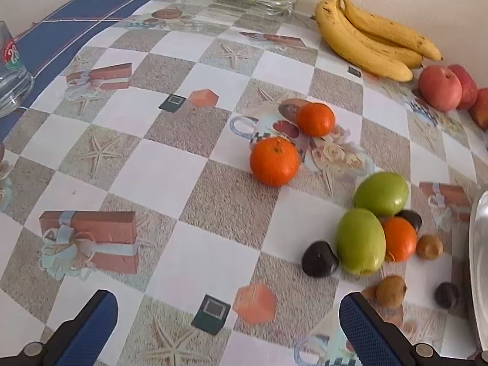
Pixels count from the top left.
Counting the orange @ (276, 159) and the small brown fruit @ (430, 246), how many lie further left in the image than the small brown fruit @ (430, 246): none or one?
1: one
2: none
1
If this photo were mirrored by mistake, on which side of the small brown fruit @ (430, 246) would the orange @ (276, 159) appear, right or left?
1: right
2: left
1
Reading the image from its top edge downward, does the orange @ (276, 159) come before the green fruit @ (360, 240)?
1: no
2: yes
2
